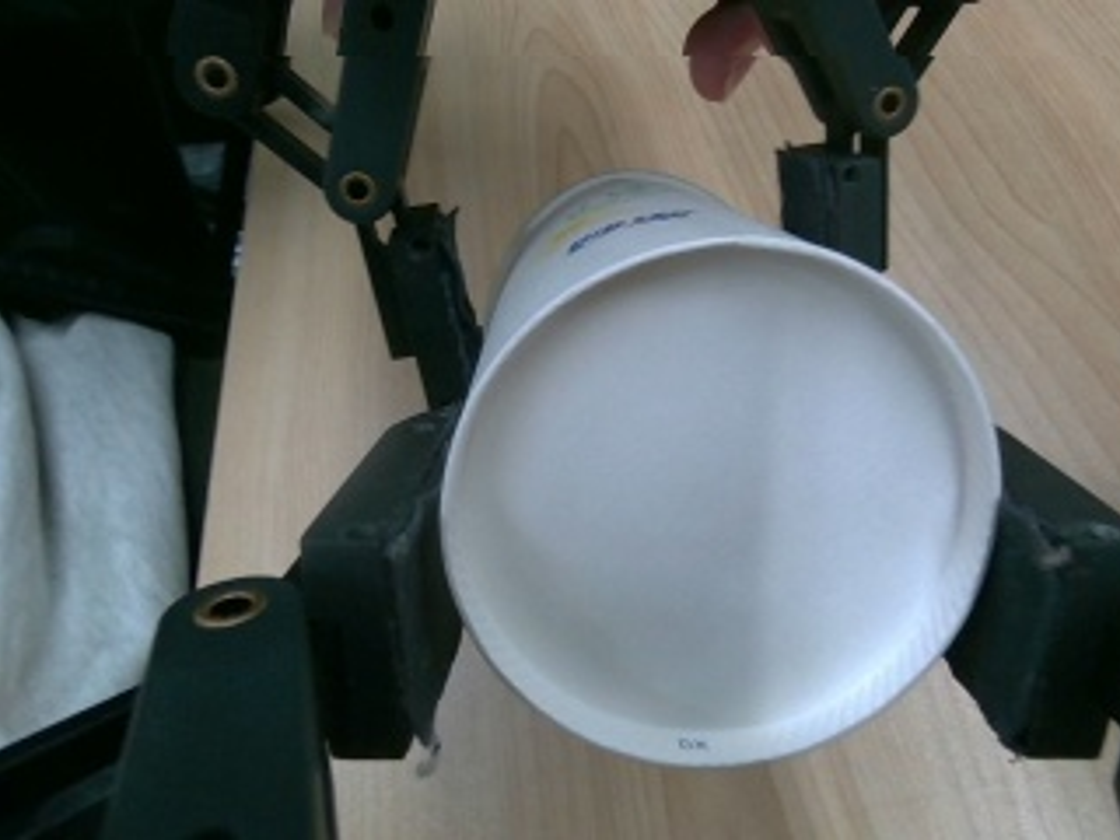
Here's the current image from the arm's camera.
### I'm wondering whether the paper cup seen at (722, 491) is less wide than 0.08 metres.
yes

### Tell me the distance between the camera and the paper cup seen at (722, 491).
0.074 metres

